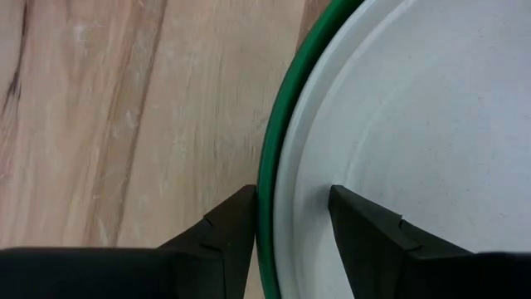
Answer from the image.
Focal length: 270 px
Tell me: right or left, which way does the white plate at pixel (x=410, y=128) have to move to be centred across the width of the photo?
left
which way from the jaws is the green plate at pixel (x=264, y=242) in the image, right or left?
left
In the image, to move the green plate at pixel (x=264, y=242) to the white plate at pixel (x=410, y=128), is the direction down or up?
up
